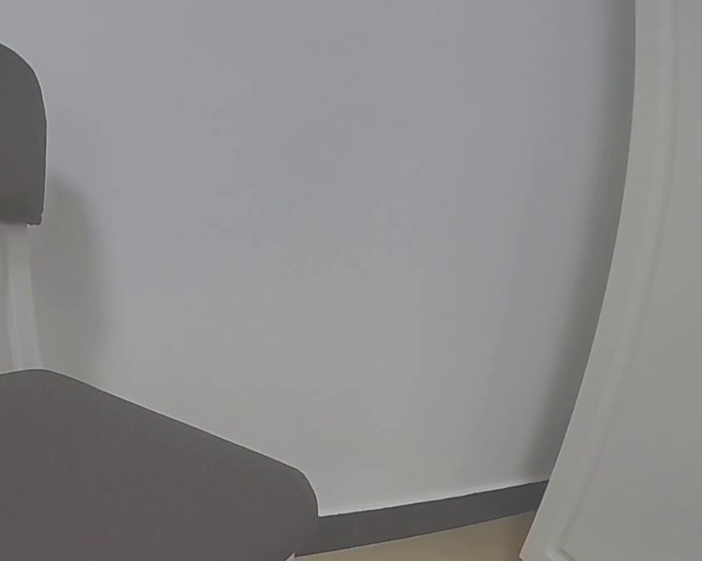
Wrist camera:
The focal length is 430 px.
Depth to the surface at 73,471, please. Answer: 206 mm.
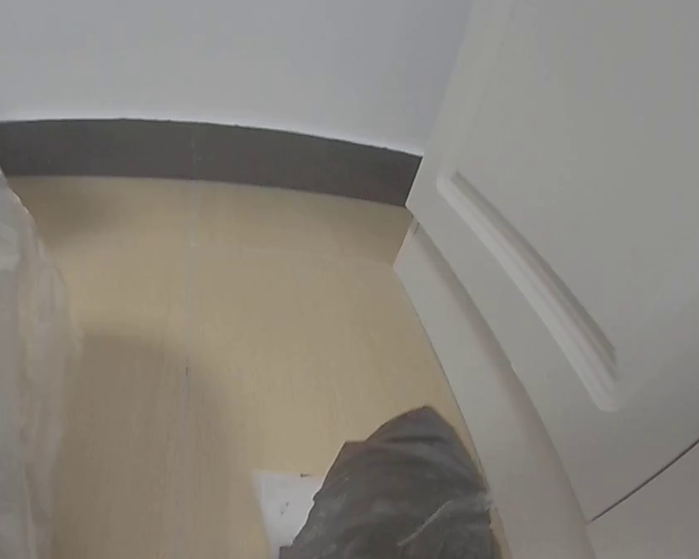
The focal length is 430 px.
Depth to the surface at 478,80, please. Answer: 427 mm.
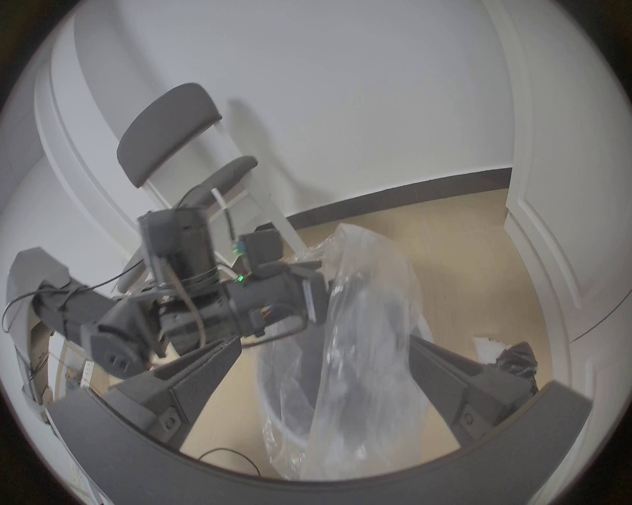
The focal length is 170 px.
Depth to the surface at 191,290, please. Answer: 113 mm.
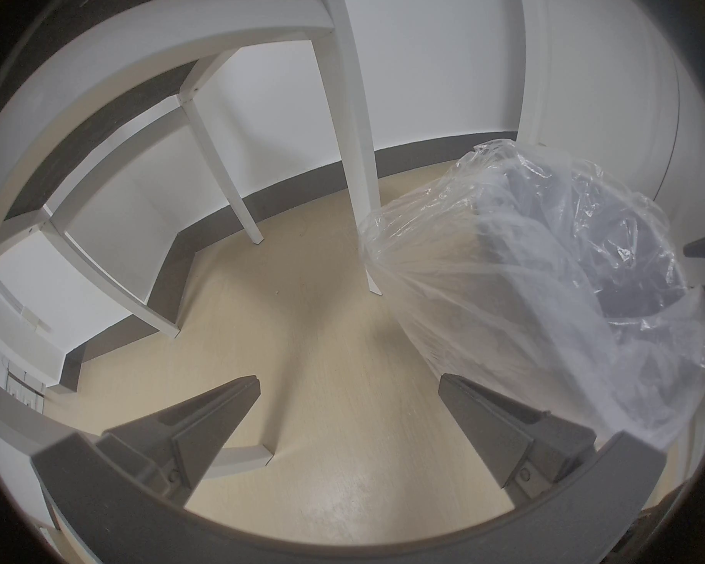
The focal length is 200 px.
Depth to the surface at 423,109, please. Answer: 462 mm.
